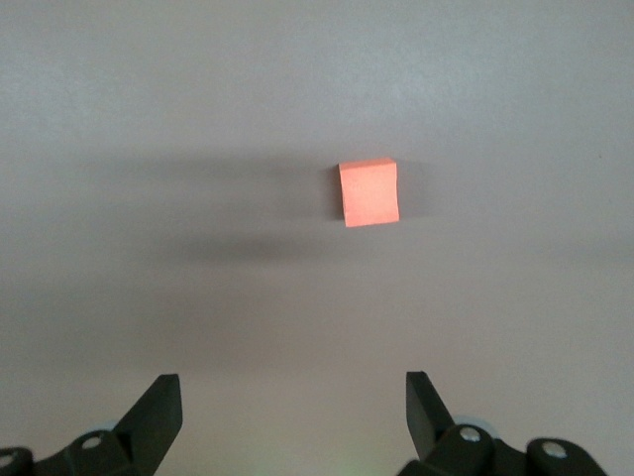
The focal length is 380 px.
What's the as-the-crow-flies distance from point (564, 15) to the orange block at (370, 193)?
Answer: approximately 27 centimeters
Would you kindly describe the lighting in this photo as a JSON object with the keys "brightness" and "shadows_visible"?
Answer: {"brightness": "moderate, slightly dim", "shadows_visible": true}
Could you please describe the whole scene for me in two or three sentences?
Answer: A small orange-pink block sits on a plain, smooth grey surface, with soft shadows around it. Two dark gripper fingers reach in from the bottom left and bottom right corners. The rest of the surface looks clear.
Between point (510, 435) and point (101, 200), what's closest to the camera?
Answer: point (101, 200)
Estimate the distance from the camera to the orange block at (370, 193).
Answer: approximately 40 centimeters
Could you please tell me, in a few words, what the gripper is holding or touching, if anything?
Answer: Nothing; the gripper is open and empty.
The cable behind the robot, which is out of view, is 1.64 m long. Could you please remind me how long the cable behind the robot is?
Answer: The cable behind the robot is 1.64 m long.
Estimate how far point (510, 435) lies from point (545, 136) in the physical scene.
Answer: approximately 43 centimeters
